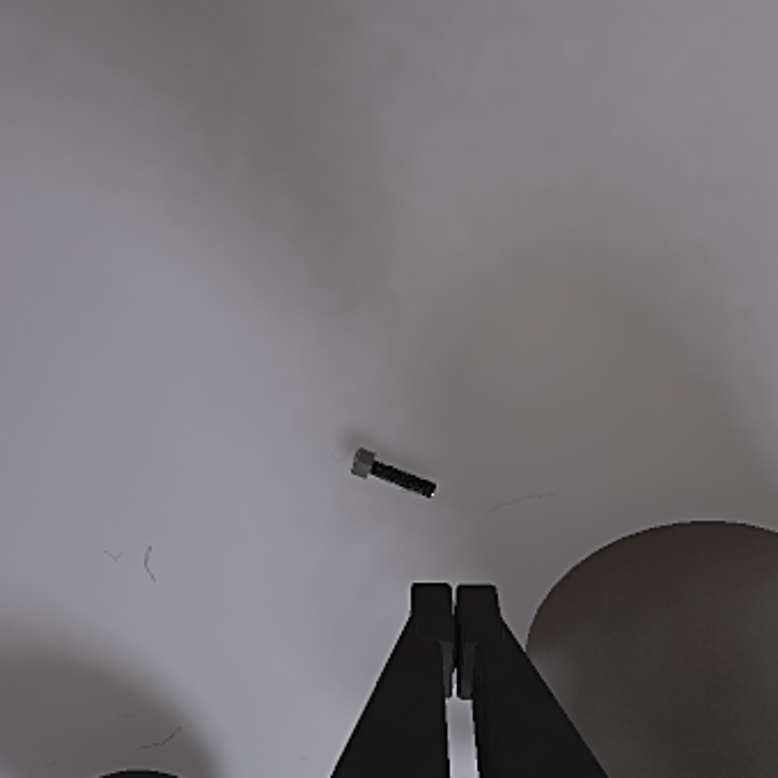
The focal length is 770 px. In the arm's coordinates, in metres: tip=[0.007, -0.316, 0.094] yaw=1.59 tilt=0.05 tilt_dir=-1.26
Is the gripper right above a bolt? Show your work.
Bolt: at (389, 473)
Going straight down, the gripper lands at: (450, 458)
Error right in the picture ≈ -0.014 m
Error up in the picture ≈ -0.003 m
Picture right, in the arm's axes = (cos(yaw), sin(yaw)) = (cos(1.59), sin(1.59)) = (-0.019, 1.000)
Picture up, in the arm's axes = (-sin(yaw), cos(yaw)) = (-1.000, -0.019)
Move = error right * picture right + error up * picture up = -0.014 * (-0.019, 1.000) + (-0.003) * (-1.000, -0.019) = (0.003, -0.014) m
Target = tip + move = (0.007, -0.316) + (0.003, -0.014) = (0.010, -0.330) m
Distance to move = sqrt(0.003^2 + (-0.014)^2) = 0.014 m
Lined up (within 0.02 m)? 0.014 < 0.02, so yes
